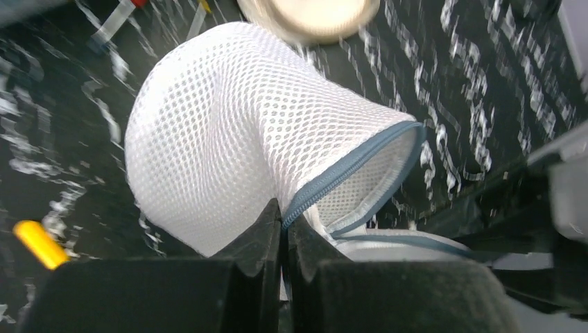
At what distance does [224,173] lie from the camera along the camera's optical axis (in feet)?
0.51

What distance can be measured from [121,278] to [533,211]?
26.5 centimetres

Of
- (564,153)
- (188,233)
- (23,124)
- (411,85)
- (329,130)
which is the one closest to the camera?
(329,130)

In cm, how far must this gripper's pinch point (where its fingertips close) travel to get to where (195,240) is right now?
7.2

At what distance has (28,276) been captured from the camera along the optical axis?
31.9 centimetres

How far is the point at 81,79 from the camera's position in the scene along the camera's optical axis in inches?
13.19

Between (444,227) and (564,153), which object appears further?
(564,153)

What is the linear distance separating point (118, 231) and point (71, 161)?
93 mm

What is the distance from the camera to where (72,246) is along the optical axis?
1.083 ft

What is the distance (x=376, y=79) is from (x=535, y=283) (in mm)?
319

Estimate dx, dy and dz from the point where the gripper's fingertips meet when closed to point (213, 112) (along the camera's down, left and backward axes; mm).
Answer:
(-47, 36, -4)

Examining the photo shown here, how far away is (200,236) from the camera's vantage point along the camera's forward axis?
0.601 feet

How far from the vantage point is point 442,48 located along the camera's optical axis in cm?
47.0

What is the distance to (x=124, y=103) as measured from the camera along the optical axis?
0.35 metres

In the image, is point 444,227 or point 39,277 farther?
point 444,227

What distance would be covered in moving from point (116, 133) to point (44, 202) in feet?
0.35

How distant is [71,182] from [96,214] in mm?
44

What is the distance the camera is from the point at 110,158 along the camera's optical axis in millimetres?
342

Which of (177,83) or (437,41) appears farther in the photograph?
(437,41)

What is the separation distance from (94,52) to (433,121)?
46.8 centimetres

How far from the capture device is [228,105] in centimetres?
14.7

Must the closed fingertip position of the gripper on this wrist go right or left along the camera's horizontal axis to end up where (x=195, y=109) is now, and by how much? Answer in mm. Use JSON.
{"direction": "left", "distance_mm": 47}

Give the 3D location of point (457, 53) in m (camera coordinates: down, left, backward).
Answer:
(-0.188, -0.273, -0.479)

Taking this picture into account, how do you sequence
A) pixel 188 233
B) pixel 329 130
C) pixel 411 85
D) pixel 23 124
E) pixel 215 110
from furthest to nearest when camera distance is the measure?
pixel 411 85, pixel 23 124, pixel 188 233, pixel 215 110, pixel 329 130

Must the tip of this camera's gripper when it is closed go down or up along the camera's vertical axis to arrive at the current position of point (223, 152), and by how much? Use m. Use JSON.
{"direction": "up", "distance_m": 0.026}

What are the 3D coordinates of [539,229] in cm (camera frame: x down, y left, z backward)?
(4.1, -17.2, -20.4)

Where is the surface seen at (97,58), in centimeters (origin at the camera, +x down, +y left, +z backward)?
(-12.7, 21.9, -34.0)
